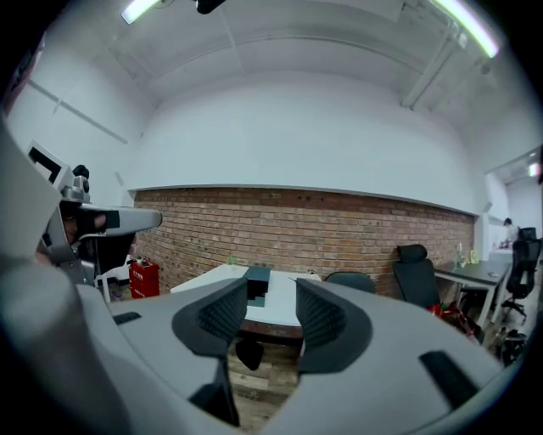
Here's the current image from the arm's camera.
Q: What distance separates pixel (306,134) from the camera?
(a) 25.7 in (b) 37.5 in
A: (b)
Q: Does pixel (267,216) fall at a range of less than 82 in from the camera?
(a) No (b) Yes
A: (b)
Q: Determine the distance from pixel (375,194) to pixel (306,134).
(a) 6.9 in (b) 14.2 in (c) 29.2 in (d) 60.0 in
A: (c)
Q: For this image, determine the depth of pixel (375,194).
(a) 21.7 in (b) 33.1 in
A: (b)
